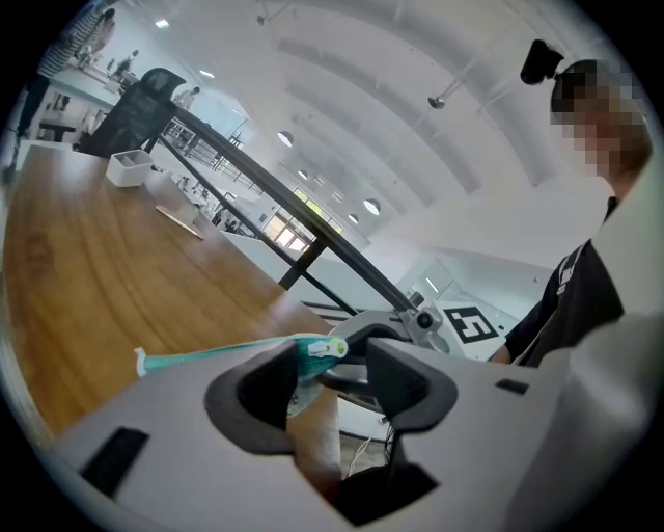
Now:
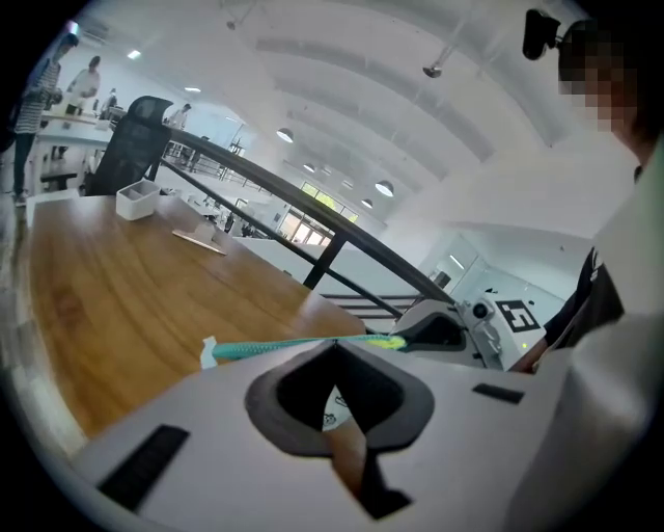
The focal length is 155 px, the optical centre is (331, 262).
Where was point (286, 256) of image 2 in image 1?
[267, 254]
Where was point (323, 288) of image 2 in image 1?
[297, 290]
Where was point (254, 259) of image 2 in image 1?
[232, 250]
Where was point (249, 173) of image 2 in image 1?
[244, 166]
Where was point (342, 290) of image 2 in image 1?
[316, 295]
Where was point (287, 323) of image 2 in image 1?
[256, 317]
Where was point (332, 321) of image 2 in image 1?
[302, 323]
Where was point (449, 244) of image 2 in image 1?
[427, 267]
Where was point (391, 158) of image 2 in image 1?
[383, 178]
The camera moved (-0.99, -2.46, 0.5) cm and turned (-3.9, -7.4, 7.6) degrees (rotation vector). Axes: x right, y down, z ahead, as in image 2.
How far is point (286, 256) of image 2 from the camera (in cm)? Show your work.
In image 1: (267, 254)
Lens distortion: small
Corrected for the turn = (267, 254) rotated by (3.9, 7.4, -7.6) degrees = (288, 251)
Disparity in y = 251 − 256 = -5 px, too small to triangulate
Depth by eye ≈ 213.7 cm
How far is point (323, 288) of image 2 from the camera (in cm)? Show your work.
In image 1: (297, 290)
Lens distortion: small
Corrected for the turn = (297, 290) rotated by (3.9, 7.4, -7.6) degrees = (321, 282)
Disparity in y = 282 − 288 = -6 px, too small to triangulate
Depth by eye ≈ 232.7 cm
